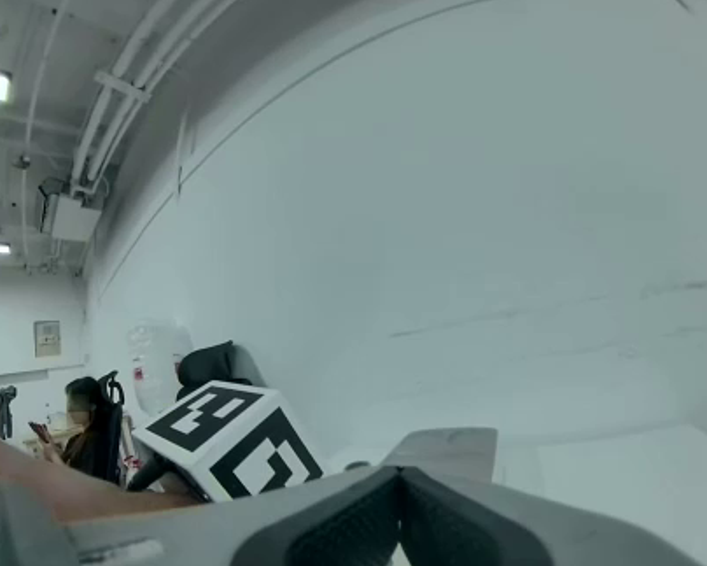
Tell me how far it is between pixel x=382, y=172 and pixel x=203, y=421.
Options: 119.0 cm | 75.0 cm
75.0 cm
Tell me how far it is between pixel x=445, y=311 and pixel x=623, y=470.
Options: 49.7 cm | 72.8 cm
49.7 cm
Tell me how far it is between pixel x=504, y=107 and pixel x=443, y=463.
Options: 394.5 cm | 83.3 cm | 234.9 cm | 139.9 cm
83.3 cm
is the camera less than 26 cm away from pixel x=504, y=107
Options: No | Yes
No
